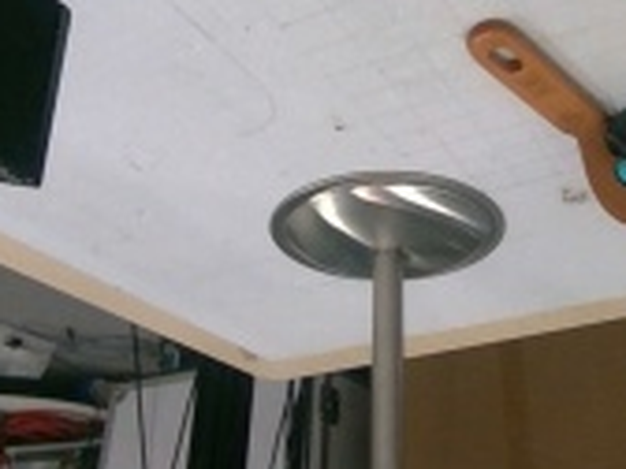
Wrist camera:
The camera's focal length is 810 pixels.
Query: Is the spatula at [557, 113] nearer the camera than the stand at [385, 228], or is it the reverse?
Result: the spatula
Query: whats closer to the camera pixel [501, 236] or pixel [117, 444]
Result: pixel [501, 236]
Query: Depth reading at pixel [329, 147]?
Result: about 440 millimetres
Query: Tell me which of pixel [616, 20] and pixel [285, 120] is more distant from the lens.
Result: pixel [285, 120]
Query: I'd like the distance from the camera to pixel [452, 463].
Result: about 2100 millimetres
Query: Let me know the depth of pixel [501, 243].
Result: about 540 millimetres
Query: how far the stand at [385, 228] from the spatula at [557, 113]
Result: about 148 millimetres
